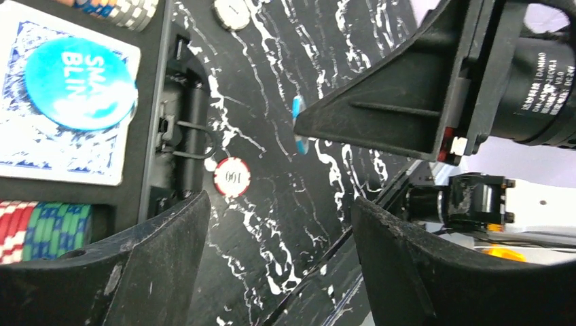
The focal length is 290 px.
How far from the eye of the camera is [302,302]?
349 mm

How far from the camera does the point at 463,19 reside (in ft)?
0.461

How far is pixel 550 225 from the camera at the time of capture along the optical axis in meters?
0.354

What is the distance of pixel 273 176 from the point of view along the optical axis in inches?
12.91

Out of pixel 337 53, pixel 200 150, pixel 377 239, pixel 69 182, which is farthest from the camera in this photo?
pixel 337 53

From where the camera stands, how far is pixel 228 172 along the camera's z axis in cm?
28.9

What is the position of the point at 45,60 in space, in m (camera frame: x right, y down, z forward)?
(-0.118, -0.052, 0.144)

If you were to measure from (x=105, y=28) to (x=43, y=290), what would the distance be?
184 mm

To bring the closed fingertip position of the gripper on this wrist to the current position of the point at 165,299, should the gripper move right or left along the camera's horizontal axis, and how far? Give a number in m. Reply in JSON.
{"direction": "left", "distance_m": 0.036}

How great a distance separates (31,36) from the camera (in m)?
0.153

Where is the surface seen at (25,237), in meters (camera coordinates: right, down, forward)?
(-0.126, 0.035, 0.142)

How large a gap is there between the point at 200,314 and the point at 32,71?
0.739 ft

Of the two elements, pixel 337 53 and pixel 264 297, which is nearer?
pixel 264 297

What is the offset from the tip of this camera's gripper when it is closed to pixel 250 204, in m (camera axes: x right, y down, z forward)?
(-0.031, 0.023, 0.157)

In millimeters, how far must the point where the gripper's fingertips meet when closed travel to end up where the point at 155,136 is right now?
104

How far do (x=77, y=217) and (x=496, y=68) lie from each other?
23.0 centimetres

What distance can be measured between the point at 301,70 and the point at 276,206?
0.169 m

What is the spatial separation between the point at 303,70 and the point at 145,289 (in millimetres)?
330

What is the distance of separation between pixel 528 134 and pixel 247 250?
0.246 metres

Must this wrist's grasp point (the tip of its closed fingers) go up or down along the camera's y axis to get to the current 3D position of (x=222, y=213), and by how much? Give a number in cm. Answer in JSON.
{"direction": "down", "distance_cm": 2.9}

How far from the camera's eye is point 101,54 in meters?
0.161

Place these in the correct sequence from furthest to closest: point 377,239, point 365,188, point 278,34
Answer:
1. point 365,188
2. point 278,34
3. point 377,239

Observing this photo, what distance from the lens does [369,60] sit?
46.2 cm

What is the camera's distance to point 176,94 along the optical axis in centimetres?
25.9

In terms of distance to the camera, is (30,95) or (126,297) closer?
(126,297)

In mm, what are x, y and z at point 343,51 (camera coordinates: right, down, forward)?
(87, -163, 420)

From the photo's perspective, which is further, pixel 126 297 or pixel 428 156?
pixel 428 156
